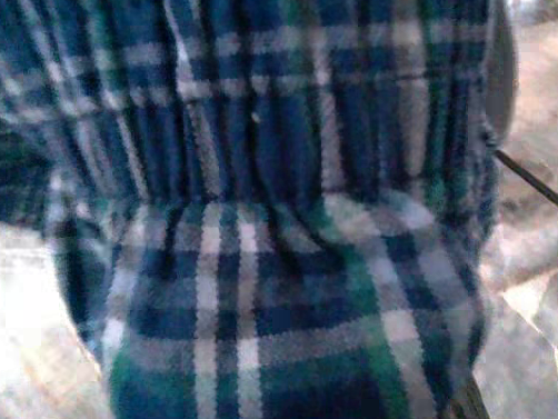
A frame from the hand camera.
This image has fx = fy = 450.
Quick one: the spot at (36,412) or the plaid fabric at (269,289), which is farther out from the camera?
That would be the spot at (36,412).
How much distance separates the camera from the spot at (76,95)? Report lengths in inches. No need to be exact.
The depth is 3 inches.
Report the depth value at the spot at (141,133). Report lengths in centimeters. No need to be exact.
I'd say 7 centimeters.
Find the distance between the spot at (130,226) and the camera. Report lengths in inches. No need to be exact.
3 inches or so.
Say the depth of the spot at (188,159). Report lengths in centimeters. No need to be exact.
7 centimeters or so.
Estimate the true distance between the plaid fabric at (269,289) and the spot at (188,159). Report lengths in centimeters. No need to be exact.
It comes to 2 centimeters.
